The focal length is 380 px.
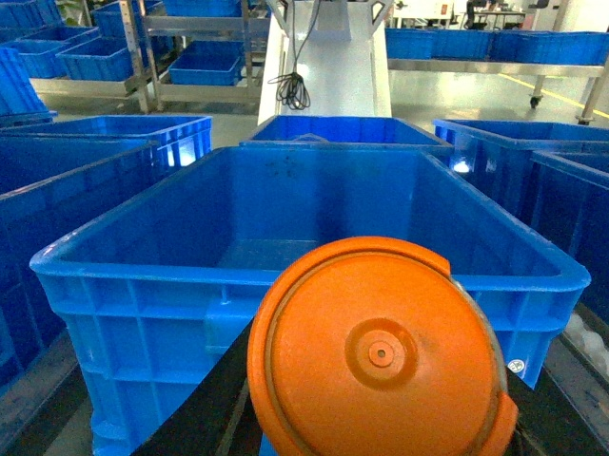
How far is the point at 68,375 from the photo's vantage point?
33.4cm

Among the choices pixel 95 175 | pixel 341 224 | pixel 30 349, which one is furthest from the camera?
pixel 341 224

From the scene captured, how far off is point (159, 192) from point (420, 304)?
352 mm

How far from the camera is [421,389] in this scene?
6.2 cm

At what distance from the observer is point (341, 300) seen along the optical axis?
0.217 ft

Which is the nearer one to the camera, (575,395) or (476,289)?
(476,289)

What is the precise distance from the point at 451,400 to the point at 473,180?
0.811m

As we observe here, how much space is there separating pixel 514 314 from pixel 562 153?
0.539 meters

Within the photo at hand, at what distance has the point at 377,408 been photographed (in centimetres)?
6.2

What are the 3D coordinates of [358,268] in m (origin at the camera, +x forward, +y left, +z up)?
(0.068, -0.009, -0.006)

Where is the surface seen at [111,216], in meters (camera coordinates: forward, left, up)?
(0.296, 0.155, 0.016)

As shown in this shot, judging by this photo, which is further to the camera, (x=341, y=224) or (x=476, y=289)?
(x=341, y=224)

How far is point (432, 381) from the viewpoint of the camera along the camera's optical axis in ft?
0.204

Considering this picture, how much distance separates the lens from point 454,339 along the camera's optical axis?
0.211 feet

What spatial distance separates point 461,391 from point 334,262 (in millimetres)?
30

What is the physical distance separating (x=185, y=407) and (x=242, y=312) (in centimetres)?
14.3

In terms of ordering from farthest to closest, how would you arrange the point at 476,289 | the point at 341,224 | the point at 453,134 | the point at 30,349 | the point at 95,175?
the point at 453,134 > the point at 341,224 > the point at 95,175 > the point at 30,349 > the point at 476,289

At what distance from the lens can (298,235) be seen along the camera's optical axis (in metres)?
0.648

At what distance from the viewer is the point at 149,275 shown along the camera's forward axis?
0.205 meters

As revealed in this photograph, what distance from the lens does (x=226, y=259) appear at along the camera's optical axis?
586mm

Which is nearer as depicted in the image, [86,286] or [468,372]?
[468,372]

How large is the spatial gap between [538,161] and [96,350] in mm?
645

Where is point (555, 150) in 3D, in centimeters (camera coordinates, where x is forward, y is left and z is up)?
(63.0, -40.8, 14.4)
